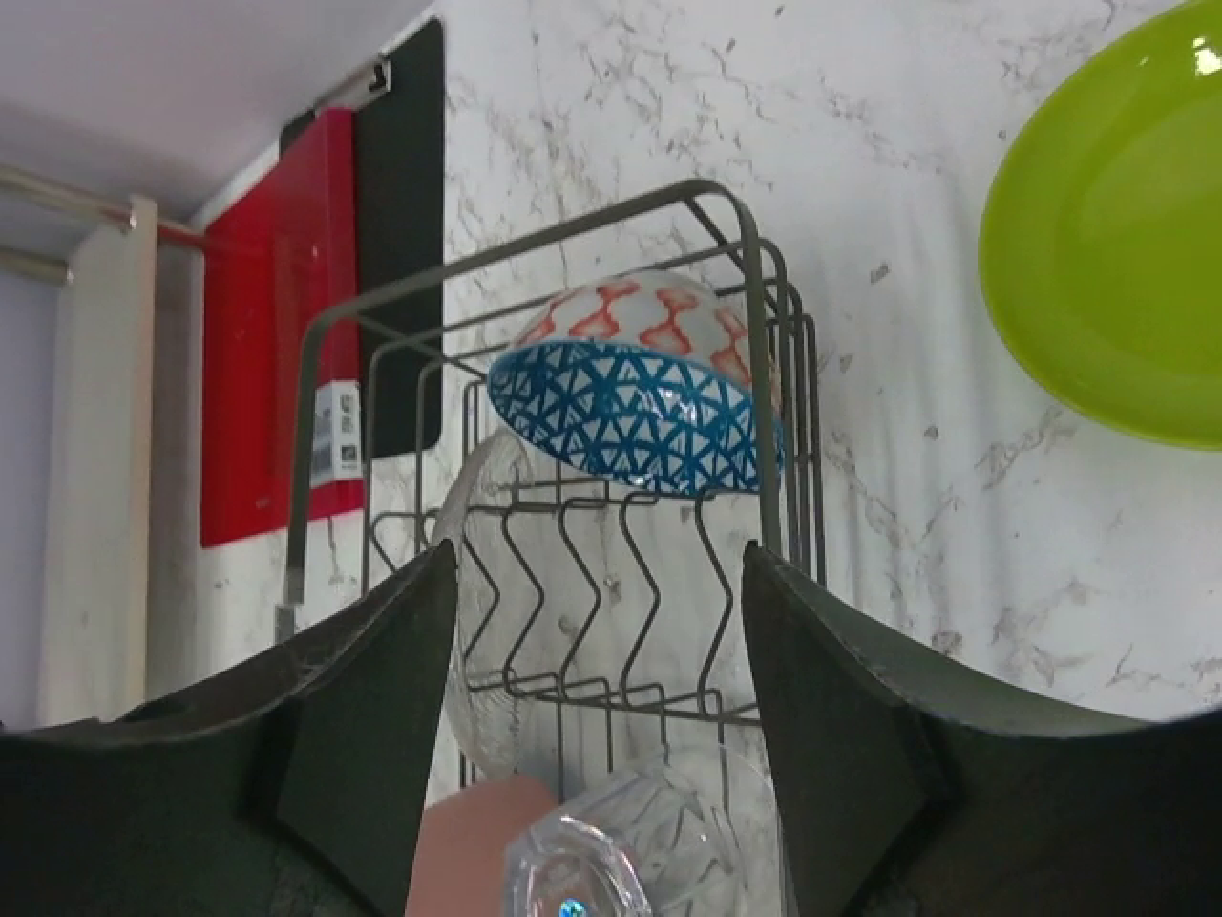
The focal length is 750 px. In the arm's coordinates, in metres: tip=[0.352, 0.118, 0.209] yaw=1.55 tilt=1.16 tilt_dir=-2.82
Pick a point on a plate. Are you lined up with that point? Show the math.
Plate: at (1100, 230)
Spot straight below the gripper: (898, 575)
Offset right in the image ≈ 0.083 m
Offset up in the image ≈ 0.120 m
Image right, in the arm's axes = (cos(yaw), sin(yaw)) = (cos(1.55), sin(1.55)) = (0.021, 1.000)
Image up, in the arm's axes = (-sin(yaw), cos(yaw)) = (-1.000, 0.021)
Move = offset right × image right + offset up × image up = 0.083 × (0.021, 1.000) + 0.120 × (-1.000, 0.021) = (-0.118, 0.086) m
Target = tip + move = (0.352, 0.118) + (-0.118, 0.086) = (0.234, 0.204) m
Length of the move = √((-0.118)² + 0.086²) = 0.146 m
Lined up (within 0.02 m)? 0.146 ≥ 0.02, so no
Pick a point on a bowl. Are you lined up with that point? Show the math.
Bowl: at (625, 377)
Spot straight below the gripper: (898, 575)
Offset right in the image ≈ -0.096 m
Offset up in the image ≈ 0.088 m
Image right, in the arm's axes = (cos(yaw), sin(yaw)) = (cos(1.55), sin(1.55)) = (0.021, 1.000)
Image up, in the arm's axes = (-sin(yaw), cos(yaw)) = (-1.000, 0.021)
Move = offset right × image right + offset up × image up = -0.096 × (0.021, 1.000) + 0.088 × (-1.000, 0.021) = (-0.090, -0.094) m
Target = tip + move = (0.352, 0.118) + (-0.090, -0.094) = (0.262, 0.024) m
Length of the move = √((-0.090)² + (-0.094)²) = 0.130 m
Lined up (within 0.02 m)? 0.130 ≥ 0.02, so no
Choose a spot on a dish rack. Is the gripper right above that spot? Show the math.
Dish rack: at (613, 692)
Spot straight below the gripper: (898, 575)
Offset right in the image ≈ -0.146 m
Offset up in the image ≈ -0.056 m
Image right, in the arm's axes = (cos(yaw), sin(yaw)) = (cos(1.55), sin(1.55)) = (0.021, 1.000)
Image up, in the arm's axes = (-sin(yaw), cos(yaw)) = (-1.000, 0.021)
Move = offset right × image right + offset up × image up = -0.146 × (0.021, 1.000) + (-0.056) × (-1.000, 0.021) = (0.053, -0.147) m
Target = tip + move = (0.352, 0.118) + (0.053, -0.147) = (0.405, -0.029) m
Length of the move = √(0.053² + (-0.147)²) = 0.156 m
Lined up (within 0.02 m)? 0.156 ≥ 0.02, so no
